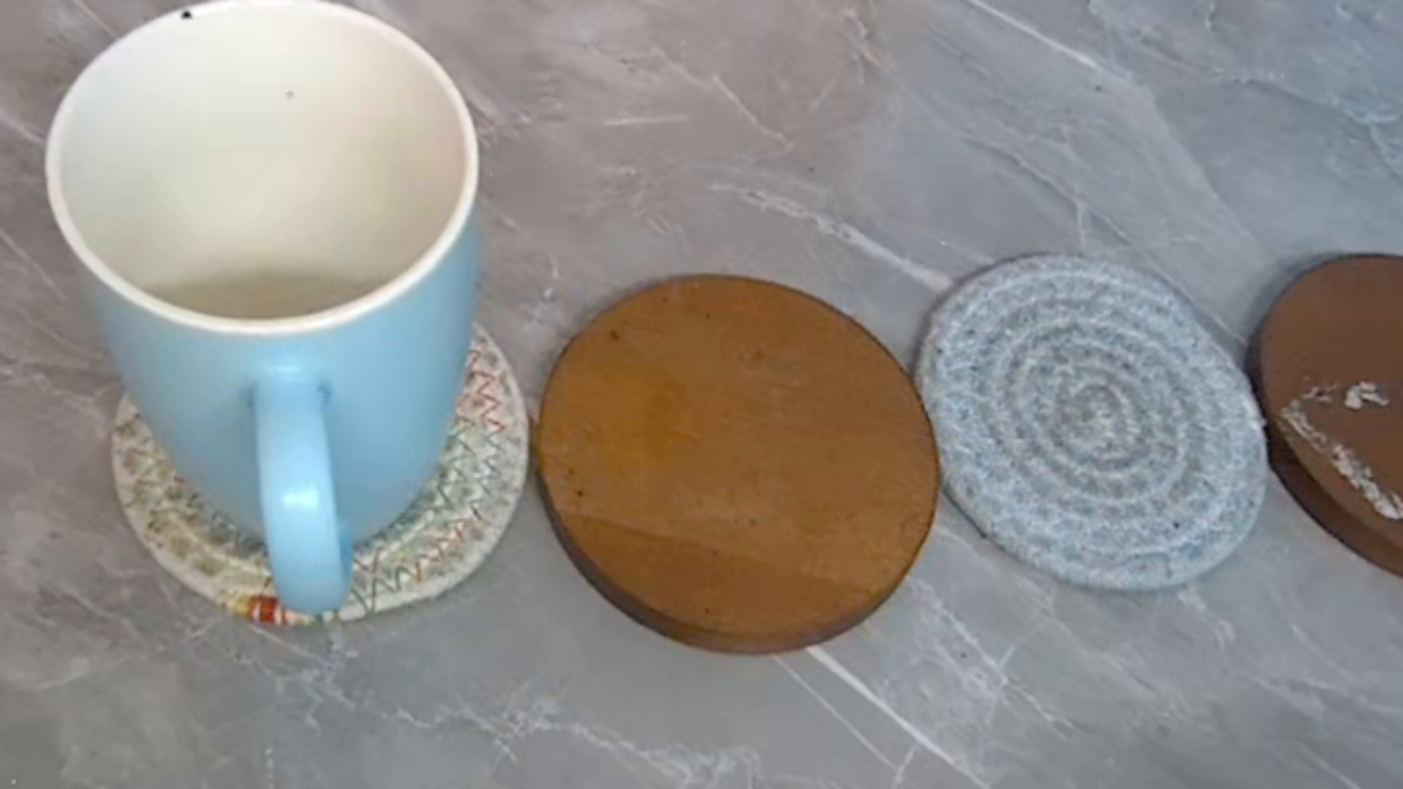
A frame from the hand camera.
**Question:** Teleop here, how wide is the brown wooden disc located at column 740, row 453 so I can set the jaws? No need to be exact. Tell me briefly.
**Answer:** Approximately 4 inches.

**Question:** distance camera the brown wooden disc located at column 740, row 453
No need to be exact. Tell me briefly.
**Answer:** About 15 inches from the camera.

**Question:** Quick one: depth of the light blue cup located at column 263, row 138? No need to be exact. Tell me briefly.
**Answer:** Roughly 12 inches from the viewpoint.

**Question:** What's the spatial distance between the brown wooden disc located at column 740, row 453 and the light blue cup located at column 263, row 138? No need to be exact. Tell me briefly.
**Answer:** About 6 inches, straight-line.

